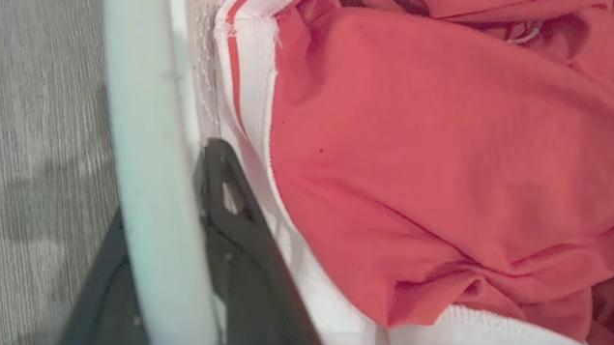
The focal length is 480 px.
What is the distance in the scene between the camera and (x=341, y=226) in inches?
6.88

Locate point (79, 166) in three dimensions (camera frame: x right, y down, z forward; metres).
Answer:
(-0.173, -0.002, 0.345)

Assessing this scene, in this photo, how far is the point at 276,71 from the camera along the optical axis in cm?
16.4

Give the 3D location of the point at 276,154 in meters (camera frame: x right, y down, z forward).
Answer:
(-0.010, -0.006, 0.161)

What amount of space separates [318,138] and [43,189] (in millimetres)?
268

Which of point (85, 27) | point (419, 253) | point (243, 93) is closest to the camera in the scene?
point (243, 93)

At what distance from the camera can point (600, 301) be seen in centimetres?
21.4

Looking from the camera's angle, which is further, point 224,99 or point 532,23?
point 532,23

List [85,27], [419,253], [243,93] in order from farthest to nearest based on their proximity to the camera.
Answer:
[85,27] → [419,253] → [243,93]

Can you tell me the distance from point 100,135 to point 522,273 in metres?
0.285

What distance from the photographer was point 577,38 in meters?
0.183

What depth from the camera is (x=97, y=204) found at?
0.353 metres

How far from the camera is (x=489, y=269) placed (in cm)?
19.1

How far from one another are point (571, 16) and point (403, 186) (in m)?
0.086

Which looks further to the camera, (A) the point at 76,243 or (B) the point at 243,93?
(A) the point at 76,243

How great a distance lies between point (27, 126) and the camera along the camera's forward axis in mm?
329

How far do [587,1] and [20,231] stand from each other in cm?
36.7

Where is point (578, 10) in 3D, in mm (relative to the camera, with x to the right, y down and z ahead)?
(95, -58, 181)

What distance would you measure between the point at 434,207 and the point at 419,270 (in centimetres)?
2.4

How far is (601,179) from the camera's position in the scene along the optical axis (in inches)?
7.28

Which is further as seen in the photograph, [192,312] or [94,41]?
[94,41]

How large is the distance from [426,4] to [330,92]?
50 millimetres

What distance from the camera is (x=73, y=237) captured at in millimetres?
350
